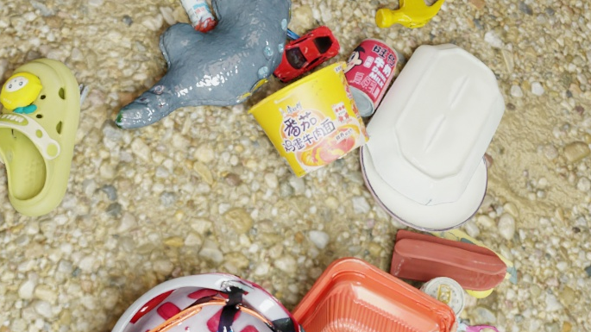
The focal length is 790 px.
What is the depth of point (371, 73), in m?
1.07
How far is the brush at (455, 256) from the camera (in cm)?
101.7
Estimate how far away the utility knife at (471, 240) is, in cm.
109.0
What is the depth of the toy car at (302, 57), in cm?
109.6
